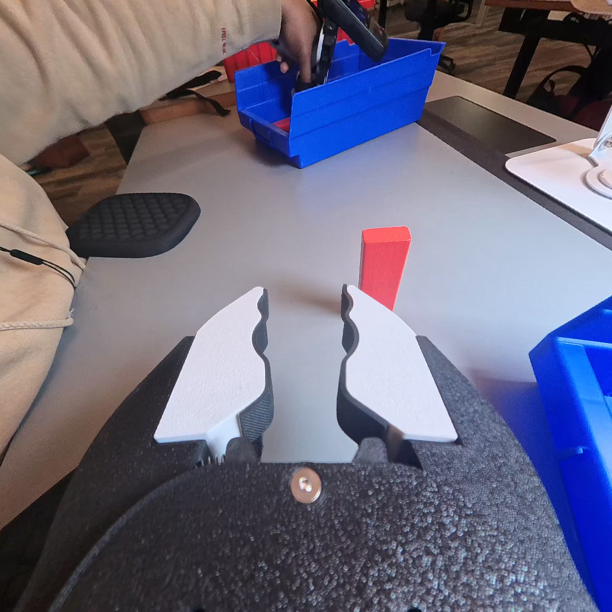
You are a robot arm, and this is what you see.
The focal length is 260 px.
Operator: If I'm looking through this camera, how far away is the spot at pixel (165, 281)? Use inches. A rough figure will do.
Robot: 12
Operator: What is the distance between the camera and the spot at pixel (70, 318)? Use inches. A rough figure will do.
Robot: 10
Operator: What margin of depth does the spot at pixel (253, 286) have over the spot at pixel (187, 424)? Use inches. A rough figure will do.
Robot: 8
